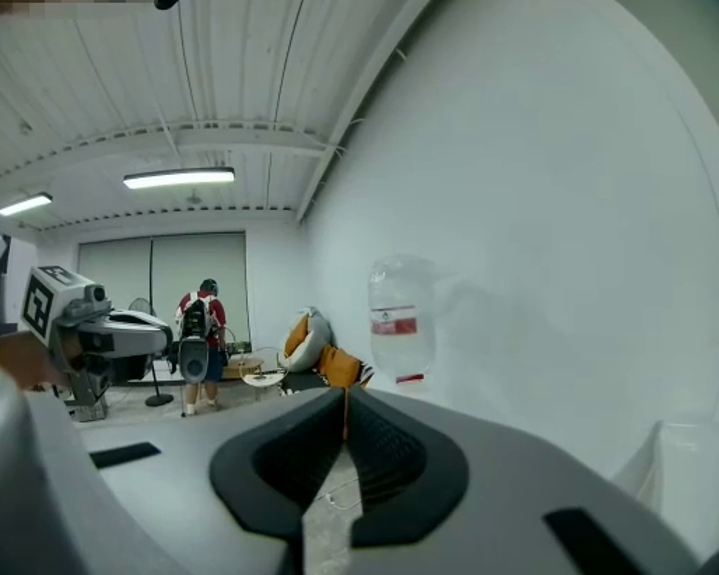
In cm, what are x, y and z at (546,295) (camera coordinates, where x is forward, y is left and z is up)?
(56.6, -61.3, -2.8)

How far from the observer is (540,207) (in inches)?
21.80

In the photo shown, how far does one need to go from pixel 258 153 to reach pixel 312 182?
0.77 m

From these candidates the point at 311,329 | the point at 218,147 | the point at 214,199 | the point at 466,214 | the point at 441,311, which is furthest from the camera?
the point at 214,199

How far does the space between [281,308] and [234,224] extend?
1740mm

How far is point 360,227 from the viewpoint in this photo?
1.77 metres

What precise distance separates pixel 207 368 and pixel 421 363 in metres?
2.50

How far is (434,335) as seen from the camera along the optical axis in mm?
830

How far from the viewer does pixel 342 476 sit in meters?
1.23

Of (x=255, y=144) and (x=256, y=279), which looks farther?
(x=256, y=279)

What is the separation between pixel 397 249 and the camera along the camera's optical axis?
130.9 centimetres

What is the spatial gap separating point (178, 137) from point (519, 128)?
2.58 meters

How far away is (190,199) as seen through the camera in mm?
2117

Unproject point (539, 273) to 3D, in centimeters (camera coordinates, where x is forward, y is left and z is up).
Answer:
(58.5, -60.0, 4.6)

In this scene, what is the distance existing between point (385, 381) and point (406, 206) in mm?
971

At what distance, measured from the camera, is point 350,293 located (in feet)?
6.65

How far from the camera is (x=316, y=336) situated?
2.37m

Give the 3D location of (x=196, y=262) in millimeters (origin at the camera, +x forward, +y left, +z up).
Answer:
(3152, 2883, 447)

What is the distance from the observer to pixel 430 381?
0.81m

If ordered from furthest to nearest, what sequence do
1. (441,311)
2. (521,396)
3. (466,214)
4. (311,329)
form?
(311,329) → (441,311) → (466,214) → (521,396)

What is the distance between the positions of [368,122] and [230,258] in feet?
10.48

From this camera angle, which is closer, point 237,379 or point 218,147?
point 218,147

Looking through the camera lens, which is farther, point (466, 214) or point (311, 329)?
point (311, 329)
